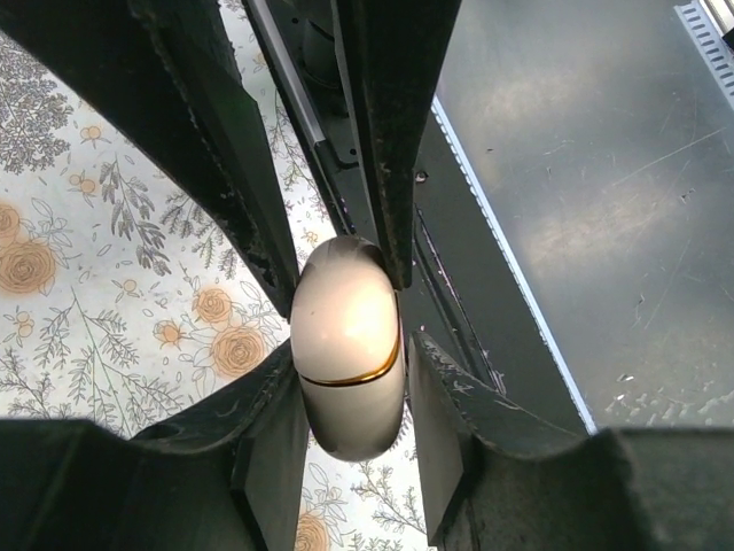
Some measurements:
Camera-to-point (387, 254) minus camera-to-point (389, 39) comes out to 4.1cm.
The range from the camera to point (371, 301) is 10.4cm.
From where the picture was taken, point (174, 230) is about 39.6cm away.
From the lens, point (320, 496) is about 36.6cm away.
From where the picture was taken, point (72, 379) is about 35.4cm away.
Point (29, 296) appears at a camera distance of 36.2cm.
